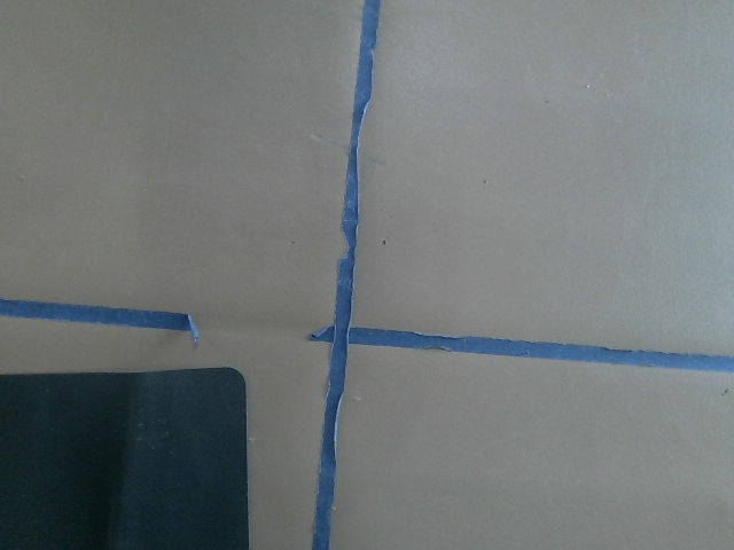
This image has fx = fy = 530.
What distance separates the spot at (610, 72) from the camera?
13.3 inches.
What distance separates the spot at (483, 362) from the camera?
12.6 inches.
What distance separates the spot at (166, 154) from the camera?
12.4 inches.
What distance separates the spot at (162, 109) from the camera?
12.4 inches.
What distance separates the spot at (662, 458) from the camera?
12.8 inches.
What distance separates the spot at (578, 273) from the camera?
12.9 inches.
